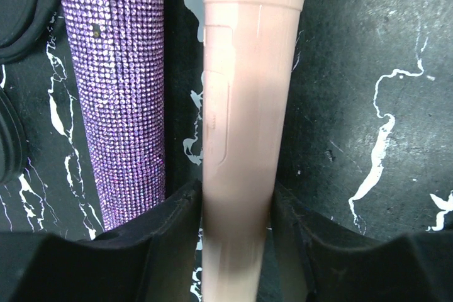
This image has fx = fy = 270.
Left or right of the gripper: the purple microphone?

left

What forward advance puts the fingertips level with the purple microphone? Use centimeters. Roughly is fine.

2

